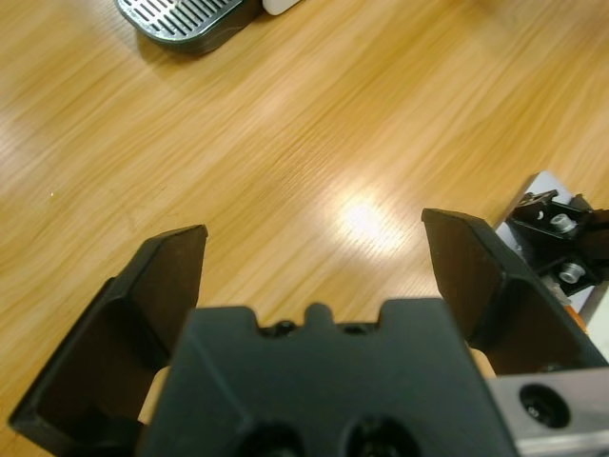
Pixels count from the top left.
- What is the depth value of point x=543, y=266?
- Approx. 23.5 cm
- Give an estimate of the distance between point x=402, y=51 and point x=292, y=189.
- Approx. 17.5 cm
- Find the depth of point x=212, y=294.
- Approx. 21.6 cm
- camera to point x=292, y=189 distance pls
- Approx. 23.5 cm
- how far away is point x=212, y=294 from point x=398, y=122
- Approx. 22.0 cm
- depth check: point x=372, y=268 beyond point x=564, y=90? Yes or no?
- No
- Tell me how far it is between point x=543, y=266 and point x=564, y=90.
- Approx. 20.8 cm
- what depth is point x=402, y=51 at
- Approx. 26.8 cm
